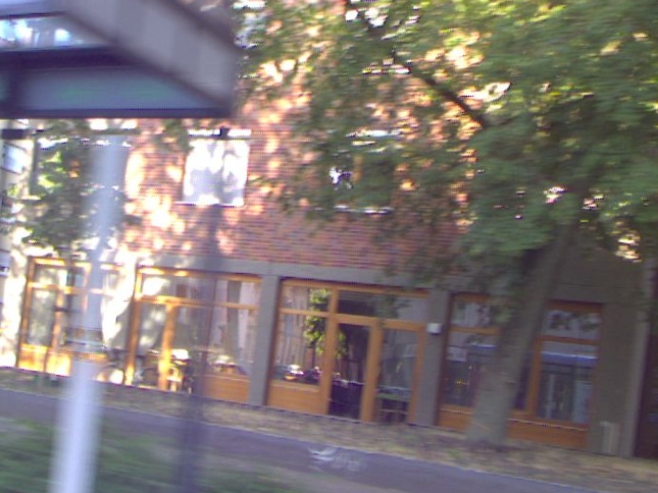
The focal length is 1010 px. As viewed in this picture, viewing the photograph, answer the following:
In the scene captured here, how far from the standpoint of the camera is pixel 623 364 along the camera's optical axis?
20581 mm

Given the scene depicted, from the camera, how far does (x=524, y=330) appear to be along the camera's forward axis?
15376 millimetres

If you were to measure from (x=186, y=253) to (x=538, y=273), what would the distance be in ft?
36.6

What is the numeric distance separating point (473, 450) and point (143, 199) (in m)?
12.9

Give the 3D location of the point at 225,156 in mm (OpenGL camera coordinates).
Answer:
(-461, 381, -4480)

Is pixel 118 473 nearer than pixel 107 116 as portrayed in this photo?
No

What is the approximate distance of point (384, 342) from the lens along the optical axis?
2282 cm

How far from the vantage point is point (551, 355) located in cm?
2149

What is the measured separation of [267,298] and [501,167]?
38.2ft

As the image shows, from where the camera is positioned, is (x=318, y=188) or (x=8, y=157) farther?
(x=318, y=188)

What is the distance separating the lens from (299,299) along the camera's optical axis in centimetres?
2373

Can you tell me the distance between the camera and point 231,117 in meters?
4.50

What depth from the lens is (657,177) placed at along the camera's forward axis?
11.2 metres

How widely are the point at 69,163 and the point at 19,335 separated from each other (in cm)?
1059

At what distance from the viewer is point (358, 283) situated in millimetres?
22852

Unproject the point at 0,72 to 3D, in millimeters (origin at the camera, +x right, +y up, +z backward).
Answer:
(-1685, 866, -5082)

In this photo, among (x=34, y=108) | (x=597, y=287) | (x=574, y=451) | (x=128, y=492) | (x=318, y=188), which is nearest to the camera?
(x=34, y=108)

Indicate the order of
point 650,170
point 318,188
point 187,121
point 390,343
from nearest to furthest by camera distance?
point 187,121 → point 650,170 → point 318,188 → point 390,343

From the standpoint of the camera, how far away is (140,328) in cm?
2517

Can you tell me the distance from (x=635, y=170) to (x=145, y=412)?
23.5 ft

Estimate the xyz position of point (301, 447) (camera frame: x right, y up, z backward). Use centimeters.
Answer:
(-35, -244, -1264)

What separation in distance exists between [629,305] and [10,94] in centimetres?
1349

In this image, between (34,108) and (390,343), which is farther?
(390,343)
